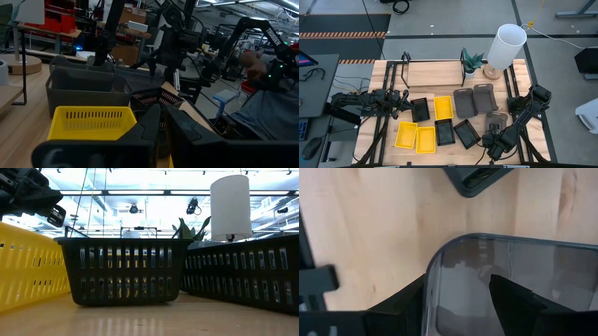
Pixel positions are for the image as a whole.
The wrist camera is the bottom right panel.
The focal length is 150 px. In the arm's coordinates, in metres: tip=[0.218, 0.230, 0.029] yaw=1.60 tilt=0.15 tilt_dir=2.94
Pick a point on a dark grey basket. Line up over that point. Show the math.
Dark grey basket: pixel (473, 290)
Going straight down, the gripper lands at: (456, 261)
Error right in the image: about 0.018 m
Error up in the image: about -0.033 m
Image right, in the arm's axes = (cos(yaw), sin(yaw)) = (cos(1.60), sin(1.60)) = (-0.029, 1.000)
Image up, in the arm's axes = (-sin(yaw), cos(yaw)) = (-1.000, -0.029)
Move = error right * image right + error up * image up = 0.018 * (-0.029, 1.000) + (-0.033) * (-1.000, -0.029) = (0.032, 0.019) m
Goal = tip + move = (0.218, 0.230) + (0.032, 0.019) = (0.250, 0.249) m
Length of the move = sqrt(0.032^2 + 0.019^2) = 0.037 m
Lined up already (within 0.02 m)? 0.037 >= 0.02, so no
